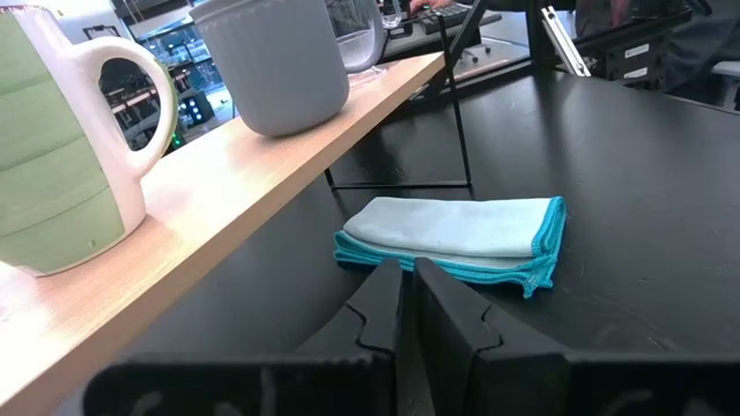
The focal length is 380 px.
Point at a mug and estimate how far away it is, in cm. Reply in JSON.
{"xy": [73, 171], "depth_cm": 16.2}
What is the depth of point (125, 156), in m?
0.187
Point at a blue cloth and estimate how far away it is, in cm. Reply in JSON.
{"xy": [491, 240], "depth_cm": 29.9}
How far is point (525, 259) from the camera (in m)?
0.277
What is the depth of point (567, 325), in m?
0.237
